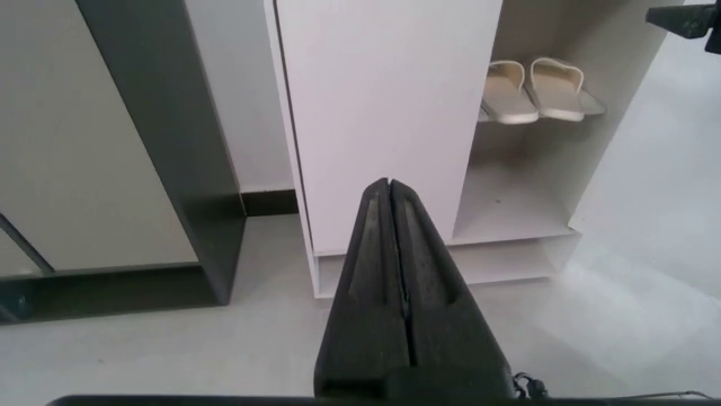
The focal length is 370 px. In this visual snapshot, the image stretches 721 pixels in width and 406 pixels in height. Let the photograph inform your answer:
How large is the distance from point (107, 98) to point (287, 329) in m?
0.36

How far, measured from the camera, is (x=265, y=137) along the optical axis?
1.967 ft

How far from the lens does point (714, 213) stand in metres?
0.38

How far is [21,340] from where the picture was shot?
0.52 m

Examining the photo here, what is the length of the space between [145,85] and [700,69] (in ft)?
1.72

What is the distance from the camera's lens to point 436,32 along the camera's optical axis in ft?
1.02

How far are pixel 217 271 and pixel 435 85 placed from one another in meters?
0.38

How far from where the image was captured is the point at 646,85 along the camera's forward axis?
367 mm

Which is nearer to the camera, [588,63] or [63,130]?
[63,130]

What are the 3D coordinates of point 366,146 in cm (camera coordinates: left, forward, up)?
(-0.7, 37.9, 6.4)

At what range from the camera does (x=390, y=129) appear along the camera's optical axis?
1.210 ft

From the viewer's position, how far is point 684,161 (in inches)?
14.82

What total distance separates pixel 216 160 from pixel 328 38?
0.32 m

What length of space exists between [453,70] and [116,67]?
0.29 meters

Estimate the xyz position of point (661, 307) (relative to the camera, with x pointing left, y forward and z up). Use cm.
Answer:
(-45.6, 54.6, -14.9)

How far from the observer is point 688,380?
47.7 centimetres

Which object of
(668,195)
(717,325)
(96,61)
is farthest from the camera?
(717,325)

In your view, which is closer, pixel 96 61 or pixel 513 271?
pixel 96 61

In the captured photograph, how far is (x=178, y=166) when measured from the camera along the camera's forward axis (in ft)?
1.37

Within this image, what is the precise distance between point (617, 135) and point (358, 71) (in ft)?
1.00

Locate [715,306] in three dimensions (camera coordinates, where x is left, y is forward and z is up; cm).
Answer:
(-54.1, 55.1, -14.9)

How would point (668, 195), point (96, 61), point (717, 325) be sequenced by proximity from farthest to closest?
point (717, 325), point (668, 195), point (96, 61)

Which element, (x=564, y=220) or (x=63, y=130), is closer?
(x=63, y=130)
